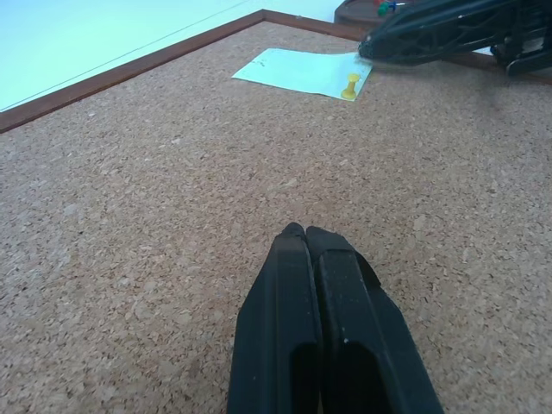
### If you measured straight from the spot at pixel (64,130) to the spot at pixel (48,345) with a ruler, what would you get? [centimetres] Digits only.
11.7

### Is the distance from the camera to the spot at pixel (523,313) greater than the distance to the spot at pixel (198,185)?
Nope.

### how far away is the spot at pixel (64,130) from the camera in this shot
[centimetres] Digits only.
16.8

### Depth order question: does the spot at pixel (60,396) come after the spot at pixel (391,273) going away from the camera?
Nope.

### How far back from the lens is the spot at pixel (89,254)? [centimetres] Digits only.
11.2

